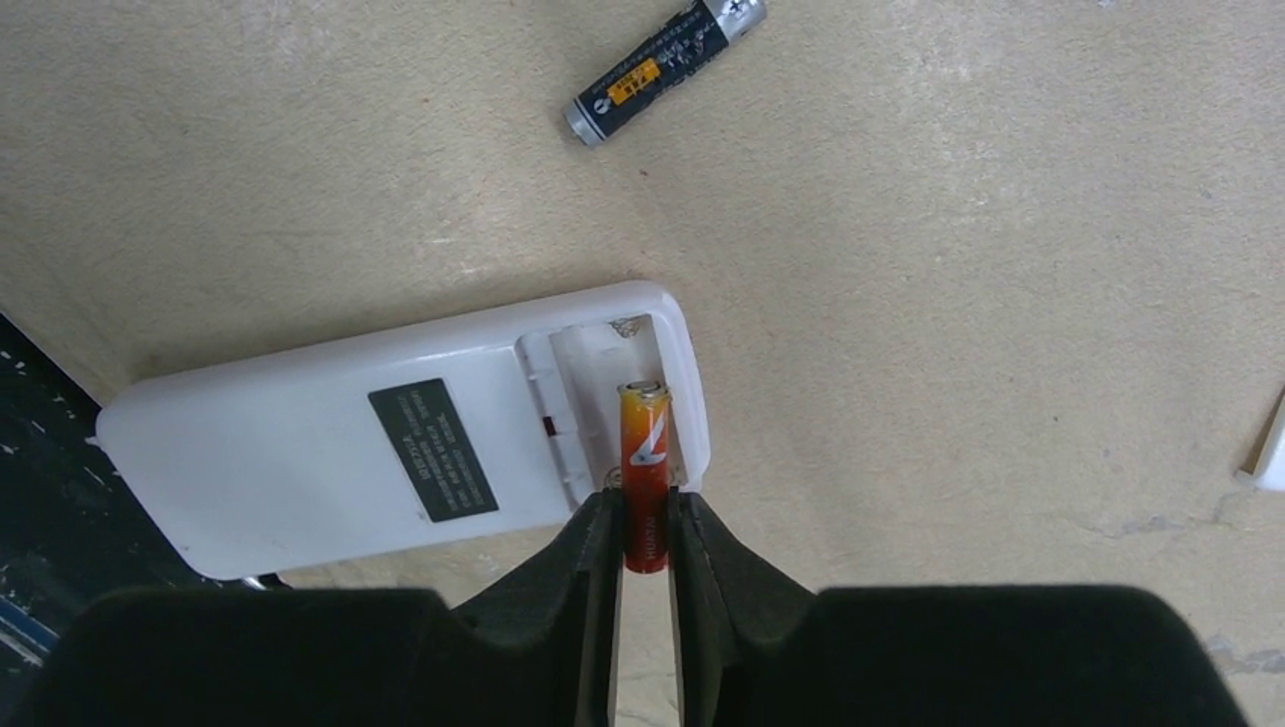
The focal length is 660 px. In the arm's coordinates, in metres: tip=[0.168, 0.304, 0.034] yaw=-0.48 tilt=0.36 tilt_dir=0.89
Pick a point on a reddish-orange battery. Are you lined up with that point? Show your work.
Reddish-orange battery: pixel (644, 394)
Spot straight below the gripper: (640, 433)
Error right in the picture ~ 0.000 m
Error up in the picture ~ 0.025 m
Picture right, in the arm's axes = (cos(yaw), sin(yaw)) = (cos(-0.48), sin(-0.48)) = (0.887, -0.462)
Picture up, in the arm's axes = (-sin(yaw), cos(yaw)) = (0.462, 0.887)
Move = error right * picture right + error up * picture up = 0.000 * (0.887, -0.462) + 0.025 * (0.462, 0.887) = (0.012, 0.022) m
Goal = tip + move = (0.168, 0.304) + (0.012, 0.022) = (0.180, 0.326) m
Length of the move = sqrt(0.012**2 + 0.022**2) = 0.025 m
Lined up (within 0.02 m)? 0.025 >= 0.02, so no
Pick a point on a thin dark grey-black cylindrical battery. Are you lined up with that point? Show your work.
Thin dark grey-black cylindrical battery: pixel (697, 34)
Spot straight below the gripper: (640, 433)
Error right in the picture ~ 0.010 m
Error up in the picture ~ 0.091 m
Picture right, in the arm's axes = (cos(yaw), sin(yaw)) = (cos(-0.48), sin(-0.48)) = (0.887, -0.462)
Picture up, in the arm's axes = (-sin(yaw), cos(yaw)) = (0.462, 0.887)
Move = error right * picture right + error up * picture up = 0.010 * (0.887, -0.462) + 0.091 * (0.462, 0.887) = (0.051, 0.076) m
Goal = tip + move = (0.168, 0.304) + (0.051, 0.076) = (0.219, 0.380) m
Length of the move = sqrt(0.051**2 + 0.076**2) = 0.092 m
Lined up (within 0.02 m)? 0.092 >= 0.02, so no
